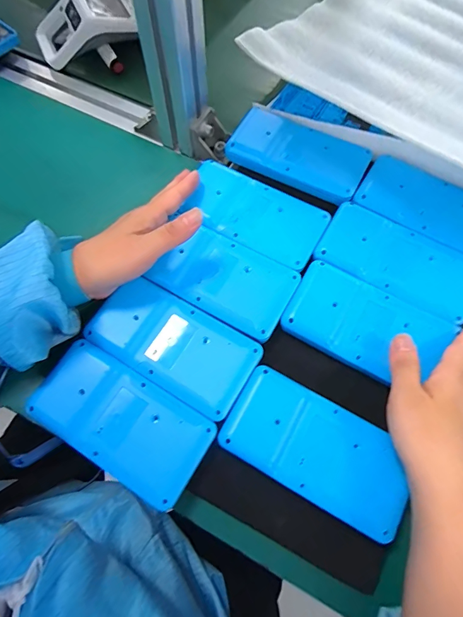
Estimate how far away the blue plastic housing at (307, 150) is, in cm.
38.6
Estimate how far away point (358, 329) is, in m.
0.309
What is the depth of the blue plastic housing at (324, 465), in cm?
28.2
